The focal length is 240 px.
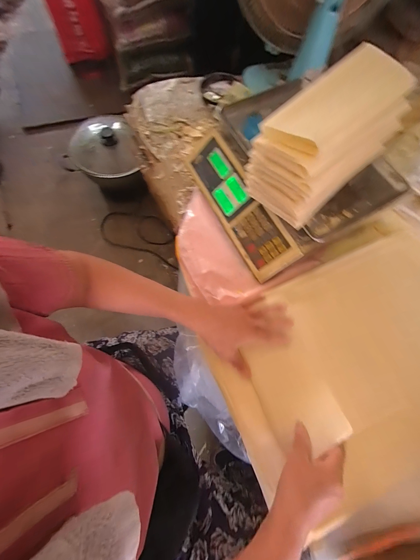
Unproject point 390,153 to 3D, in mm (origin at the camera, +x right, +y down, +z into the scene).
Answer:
(414, -291, 542)

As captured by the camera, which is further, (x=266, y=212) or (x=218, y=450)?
(x=218, y=450)

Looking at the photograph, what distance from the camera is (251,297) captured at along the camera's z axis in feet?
1.44

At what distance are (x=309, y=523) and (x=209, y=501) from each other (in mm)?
243

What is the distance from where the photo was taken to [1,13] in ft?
4.91

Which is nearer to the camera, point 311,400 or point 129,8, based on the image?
point 311,400

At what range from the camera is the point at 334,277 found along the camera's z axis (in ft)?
1.52

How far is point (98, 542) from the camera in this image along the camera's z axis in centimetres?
15.9

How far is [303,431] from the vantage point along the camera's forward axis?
330 mm

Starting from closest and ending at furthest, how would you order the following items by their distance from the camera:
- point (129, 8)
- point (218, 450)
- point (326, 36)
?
point (326, 36), point (218, 450), point (129, 8)

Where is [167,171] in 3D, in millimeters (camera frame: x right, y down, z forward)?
(-112, -288, 628)

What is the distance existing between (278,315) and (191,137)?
0.56m

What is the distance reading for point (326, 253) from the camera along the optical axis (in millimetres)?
486

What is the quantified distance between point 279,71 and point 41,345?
3.212 feet

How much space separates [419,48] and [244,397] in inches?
36.20

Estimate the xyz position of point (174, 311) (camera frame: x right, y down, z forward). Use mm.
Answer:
(-53, 47, 354)

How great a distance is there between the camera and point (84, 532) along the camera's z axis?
15.7 cm

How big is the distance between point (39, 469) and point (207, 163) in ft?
1.77

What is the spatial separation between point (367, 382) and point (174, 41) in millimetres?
1668

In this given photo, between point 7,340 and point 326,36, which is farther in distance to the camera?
point 326,36

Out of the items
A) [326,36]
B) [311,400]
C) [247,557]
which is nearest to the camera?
[247,557]

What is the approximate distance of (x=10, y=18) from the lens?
1459mm

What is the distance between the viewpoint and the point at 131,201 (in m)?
1.10
